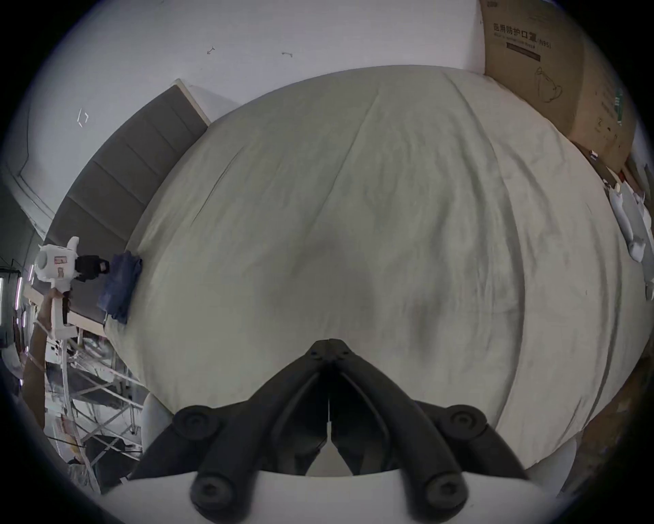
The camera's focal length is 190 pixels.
From where the picture was taken, the spot at pixel 400,186 is about 0.20 m away.
From where the picture was taken, the spot at pixel 379,153 is about 0.23 m away.
From where the picture was taken, the spot at pixel 487,307 is about 0.12 m away.
